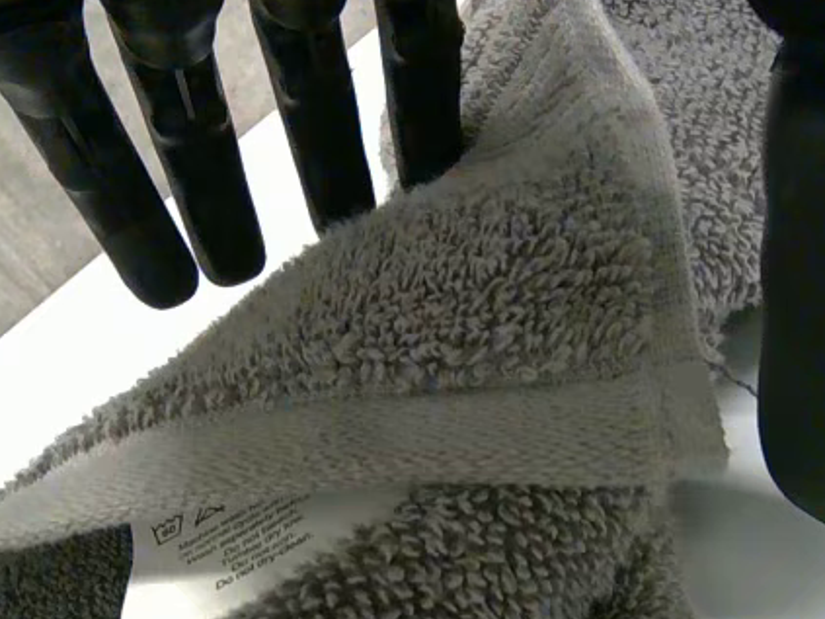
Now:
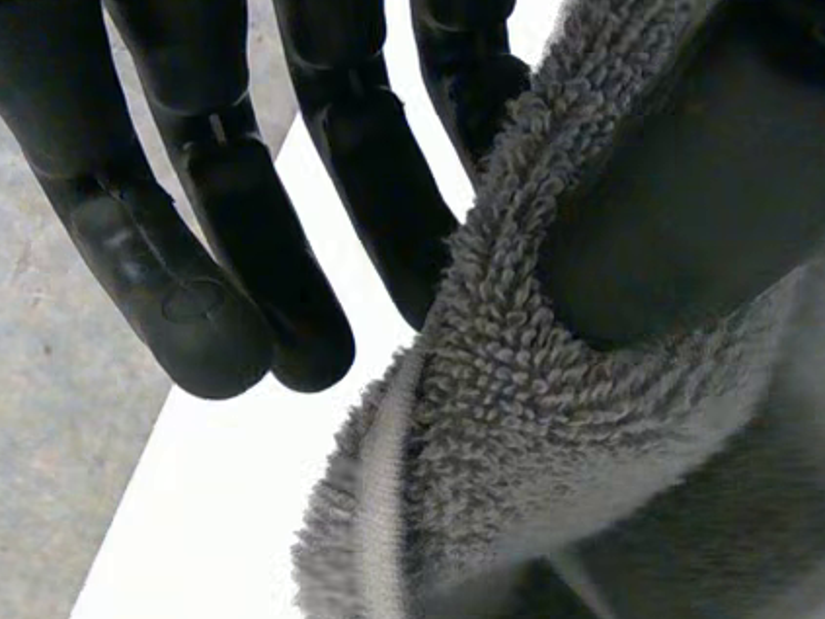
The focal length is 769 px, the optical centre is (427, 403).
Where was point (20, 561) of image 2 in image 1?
out of view
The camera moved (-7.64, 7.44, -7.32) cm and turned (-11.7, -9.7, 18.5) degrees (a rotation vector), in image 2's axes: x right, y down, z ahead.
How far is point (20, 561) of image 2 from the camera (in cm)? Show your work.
In image 1: out of view, so can't triangulate
Depth by eye ≈ 60.0 cm
